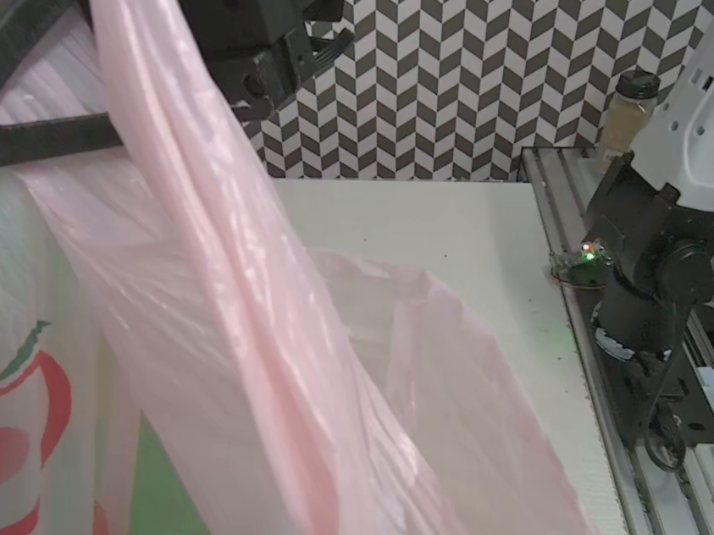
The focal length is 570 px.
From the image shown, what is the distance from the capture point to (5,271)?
0.153 metres

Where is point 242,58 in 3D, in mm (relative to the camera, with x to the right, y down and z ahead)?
(-35, -60, 174)

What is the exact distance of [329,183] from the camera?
26.59 inches

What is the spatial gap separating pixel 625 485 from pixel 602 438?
38 millimetres

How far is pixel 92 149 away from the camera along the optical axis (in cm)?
15.5

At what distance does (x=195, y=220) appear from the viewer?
3.61 inches

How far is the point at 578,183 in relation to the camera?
0.659 meters

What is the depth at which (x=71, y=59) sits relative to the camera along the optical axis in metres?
0.152

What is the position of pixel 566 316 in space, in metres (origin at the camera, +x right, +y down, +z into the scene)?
(0.186, 0.040, 0.515)

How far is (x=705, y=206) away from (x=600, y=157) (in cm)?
31.0

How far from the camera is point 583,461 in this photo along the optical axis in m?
0.413

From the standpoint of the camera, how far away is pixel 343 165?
73.8cm

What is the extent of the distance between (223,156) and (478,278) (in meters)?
0.481

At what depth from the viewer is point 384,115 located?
69.9 centimetres

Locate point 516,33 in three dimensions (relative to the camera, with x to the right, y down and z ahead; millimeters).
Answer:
(178, -243, 638)

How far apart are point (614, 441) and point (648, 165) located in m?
0.185

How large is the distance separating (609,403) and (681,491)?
0.235ft

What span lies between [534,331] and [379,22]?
0.353 metres
